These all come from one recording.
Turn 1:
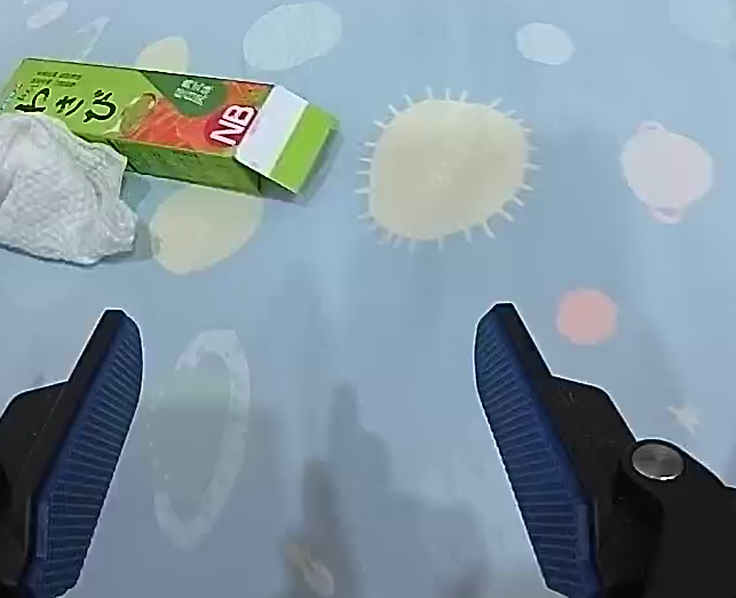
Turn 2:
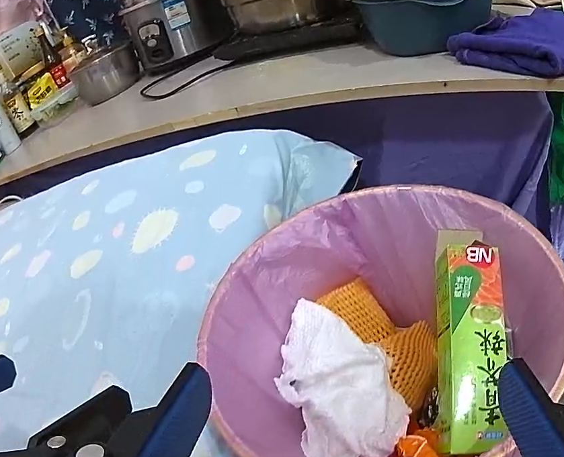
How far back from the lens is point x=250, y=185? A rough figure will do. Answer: It's roughly 18 inches from the lens.
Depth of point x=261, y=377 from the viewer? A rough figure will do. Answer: Point x=261, y=377 sits about 12 inches away.
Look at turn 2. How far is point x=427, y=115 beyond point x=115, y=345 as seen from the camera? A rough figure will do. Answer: By about 10 inches.
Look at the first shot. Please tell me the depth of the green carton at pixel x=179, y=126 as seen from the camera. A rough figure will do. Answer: I'd estimate 10 inches.
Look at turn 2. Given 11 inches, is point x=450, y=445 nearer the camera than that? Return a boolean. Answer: True
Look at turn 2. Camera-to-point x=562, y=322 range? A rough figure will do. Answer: Somewhere near 8 inches.
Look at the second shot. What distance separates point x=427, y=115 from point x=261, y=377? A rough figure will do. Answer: About 18 inches, straight-line.
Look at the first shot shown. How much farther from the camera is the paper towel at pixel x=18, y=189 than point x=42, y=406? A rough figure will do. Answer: 7 inches farther.
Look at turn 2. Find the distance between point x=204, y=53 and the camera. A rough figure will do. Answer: 35 inches from the camera.
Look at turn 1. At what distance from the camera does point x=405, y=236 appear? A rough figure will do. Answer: That's 10 inches.
